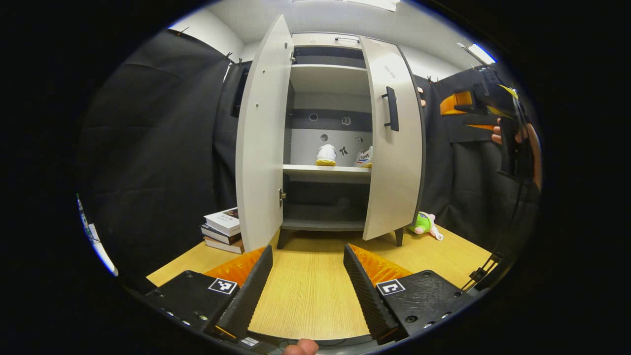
(1) which one closer to camera, the worktop @ (305, 291) or point (352, 89)?
[1] the worktop @ (305, 291) [2] point (352, 89)
Solution: 1
(2) Distance of the shoe cabinet @ (329, 74) from the lens?
[1] 93 cm [2] 47 cm
Solution: 2
(3) How far is it from point (386, 85) over to the shoe cabinet @ (329, 74)?
[1] 5 cm [2] 15 cm [3] 9 cm [4] 24 cm
Solution: 4
(4) Tell me the distance between the worktop @ (305, 291) and point (376, 172).
[1] 36 cm [2] 20 cm [3] 64 cm [4] 12 cm
Solution: 1
